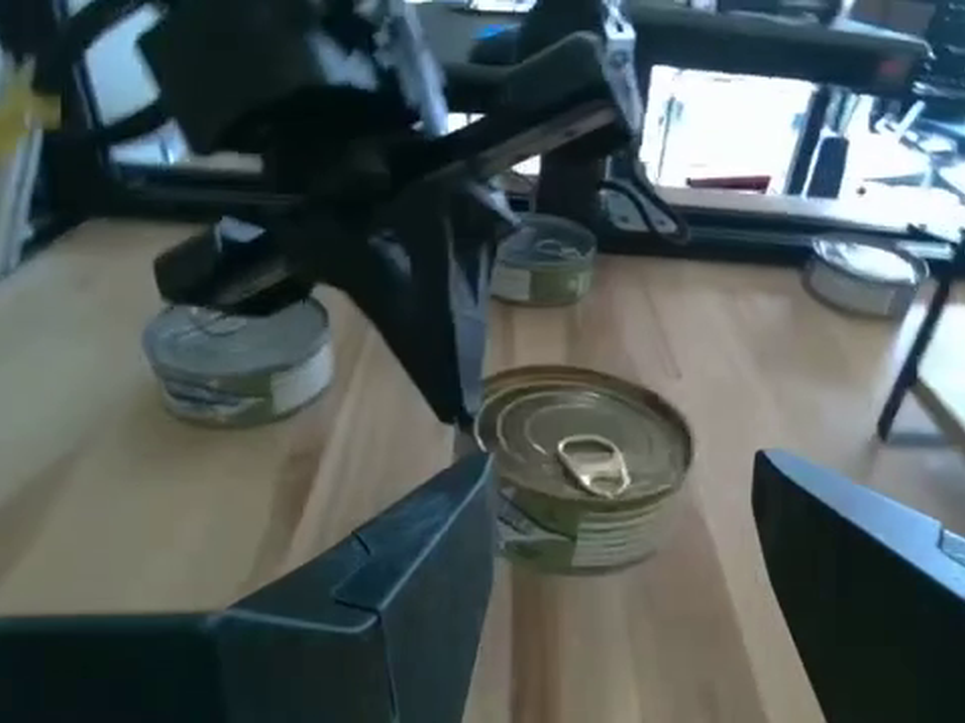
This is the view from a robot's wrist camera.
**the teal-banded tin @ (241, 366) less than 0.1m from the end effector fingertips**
No

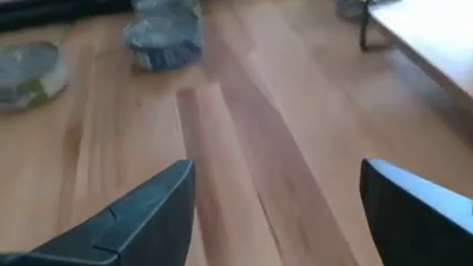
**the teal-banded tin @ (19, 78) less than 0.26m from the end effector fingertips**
No

